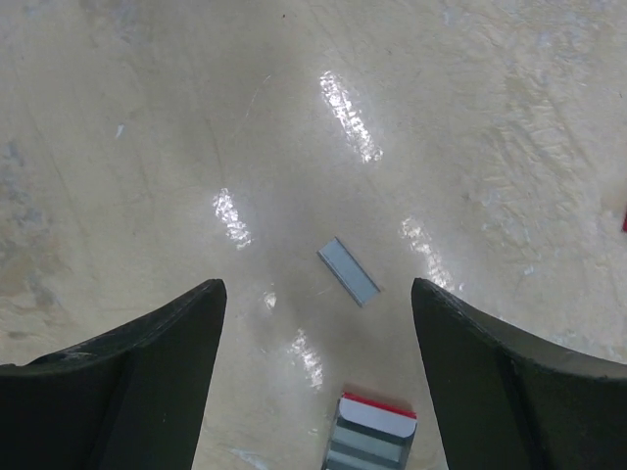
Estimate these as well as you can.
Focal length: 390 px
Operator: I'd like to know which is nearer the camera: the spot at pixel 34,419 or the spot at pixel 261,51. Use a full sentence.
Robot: Out of the spot at pixel 34,419 and the spot at pixel 261,51, closest to the camera is the spot at pixel 34,419.
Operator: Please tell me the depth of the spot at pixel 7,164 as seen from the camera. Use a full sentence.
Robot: From where the picture was taken, the spot at pixel 7,164 is about 0.220 m away.
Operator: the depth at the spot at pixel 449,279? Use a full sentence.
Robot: The distance from the camera to the spot at pixel 449,279 is 0.194 m.
